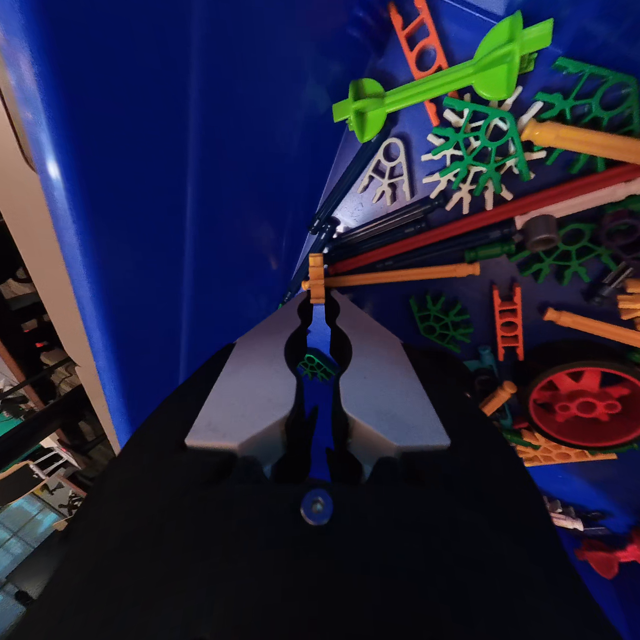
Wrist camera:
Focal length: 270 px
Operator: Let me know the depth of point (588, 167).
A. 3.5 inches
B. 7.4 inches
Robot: A
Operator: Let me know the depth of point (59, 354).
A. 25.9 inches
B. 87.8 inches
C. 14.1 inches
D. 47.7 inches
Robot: B
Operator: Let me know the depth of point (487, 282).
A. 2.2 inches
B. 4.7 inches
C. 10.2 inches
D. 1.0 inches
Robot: B
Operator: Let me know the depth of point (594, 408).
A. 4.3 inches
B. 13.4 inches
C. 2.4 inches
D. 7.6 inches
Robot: A
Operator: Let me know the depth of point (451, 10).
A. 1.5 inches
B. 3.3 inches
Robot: B
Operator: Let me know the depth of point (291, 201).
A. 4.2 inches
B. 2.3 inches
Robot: A
